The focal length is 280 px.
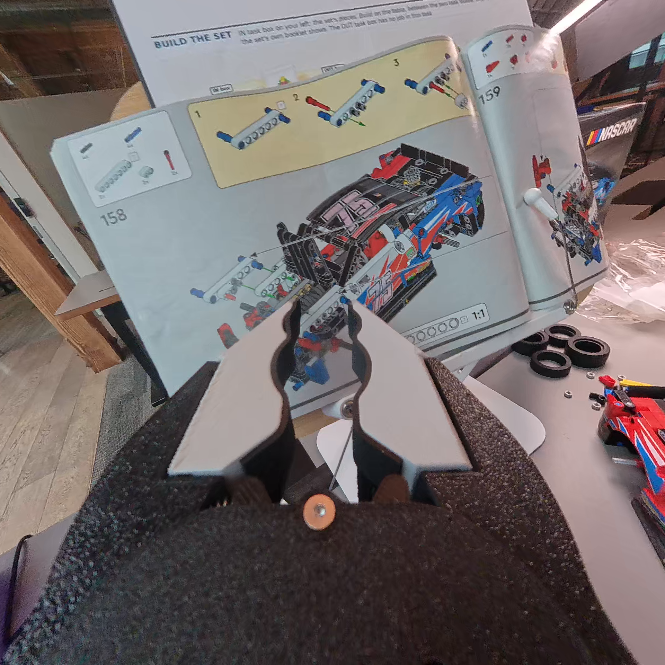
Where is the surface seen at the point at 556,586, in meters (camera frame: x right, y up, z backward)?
(0.036, -0.041, -0.045)

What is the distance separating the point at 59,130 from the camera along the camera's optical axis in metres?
2.485

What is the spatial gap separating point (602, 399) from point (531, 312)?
209 mm

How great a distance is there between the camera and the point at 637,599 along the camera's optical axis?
19.6cm

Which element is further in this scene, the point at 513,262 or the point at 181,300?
the point at 513,262

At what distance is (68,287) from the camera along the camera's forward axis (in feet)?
6.111

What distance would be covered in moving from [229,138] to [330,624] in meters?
0.201

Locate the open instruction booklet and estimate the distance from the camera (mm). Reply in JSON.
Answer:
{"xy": [251, 215], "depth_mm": 163}

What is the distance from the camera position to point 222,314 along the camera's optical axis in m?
0.164

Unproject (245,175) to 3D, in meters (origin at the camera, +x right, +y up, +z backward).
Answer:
(-0.050, 0.090, -0.161)

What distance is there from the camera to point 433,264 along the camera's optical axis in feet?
0.610

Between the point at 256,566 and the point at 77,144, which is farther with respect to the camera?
the point at 77,144

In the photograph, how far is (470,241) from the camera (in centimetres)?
18.6

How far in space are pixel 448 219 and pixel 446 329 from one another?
7.3 centimetres

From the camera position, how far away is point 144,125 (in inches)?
5.92

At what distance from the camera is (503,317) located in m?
0.192

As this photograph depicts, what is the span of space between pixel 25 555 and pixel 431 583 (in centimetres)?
49.8

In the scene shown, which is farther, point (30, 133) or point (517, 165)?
point (30, 133)
